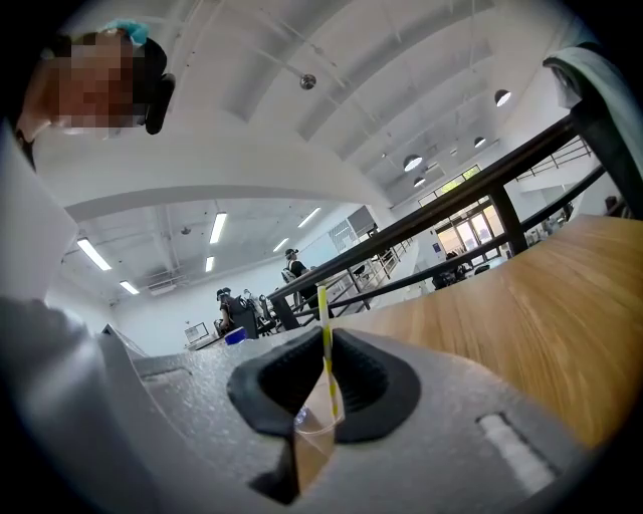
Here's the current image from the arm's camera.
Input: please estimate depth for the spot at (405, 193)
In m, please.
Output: Approx. 5.63m.
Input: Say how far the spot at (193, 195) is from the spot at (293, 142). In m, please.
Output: Approx. 2.23m.
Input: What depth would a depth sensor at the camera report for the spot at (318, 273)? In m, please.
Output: Approx. 0.86m.
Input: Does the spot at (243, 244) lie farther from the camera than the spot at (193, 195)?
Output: Yep.
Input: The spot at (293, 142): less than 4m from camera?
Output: Yep.
